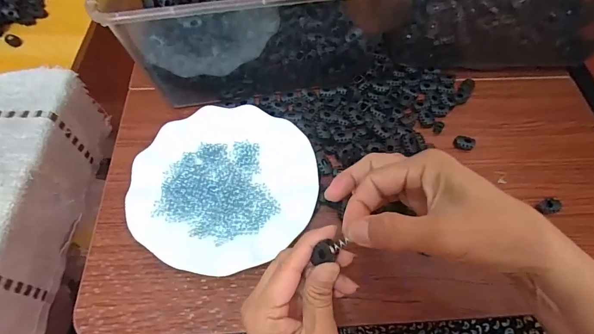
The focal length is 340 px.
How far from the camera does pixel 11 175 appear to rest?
1.298 ft

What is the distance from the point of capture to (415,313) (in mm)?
320

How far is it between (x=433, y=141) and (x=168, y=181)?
30.4 centimetres

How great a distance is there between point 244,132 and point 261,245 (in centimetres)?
13.6

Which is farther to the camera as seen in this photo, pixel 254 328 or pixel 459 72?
pixel 459 72

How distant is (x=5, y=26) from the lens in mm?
506

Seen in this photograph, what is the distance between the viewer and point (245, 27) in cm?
43.2

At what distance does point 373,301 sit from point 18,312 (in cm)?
38.7

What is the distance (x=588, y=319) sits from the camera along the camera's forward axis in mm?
205

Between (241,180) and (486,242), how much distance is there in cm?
24.0

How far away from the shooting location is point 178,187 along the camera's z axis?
13.84 inches

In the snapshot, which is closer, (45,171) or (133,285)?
(133,285)

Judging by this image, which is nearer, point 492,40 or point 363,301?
point 363,301

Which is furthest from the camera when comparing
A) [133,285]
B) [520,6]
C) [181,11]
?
[520,6]

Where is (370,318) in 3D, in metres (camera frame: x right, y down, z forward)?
(0.068, 0.140, 0.317)

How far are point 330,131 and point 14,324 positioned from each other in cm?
40.8

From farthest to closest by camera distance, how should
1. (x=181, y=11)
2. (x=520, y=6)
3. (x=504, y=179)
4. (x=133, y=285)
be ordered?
1. (x=520, y=6)
2. (x=504, y=179)
3. (x=133, y=285)
4. (x=181, y=11)

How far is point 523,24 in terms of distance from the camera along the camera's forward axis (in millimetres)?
425

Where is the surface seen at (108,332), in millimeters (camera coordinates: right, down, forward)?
(-165, 145, 299)

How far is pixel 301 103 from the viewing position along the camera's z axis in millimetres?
420

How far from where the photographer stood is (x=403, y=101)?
16.58 inches

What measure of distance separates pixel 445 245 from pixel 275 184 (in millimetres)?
204

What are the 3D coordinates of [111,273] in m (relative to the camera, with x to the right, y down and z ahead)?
(-0.175, 0.100, 0.324)
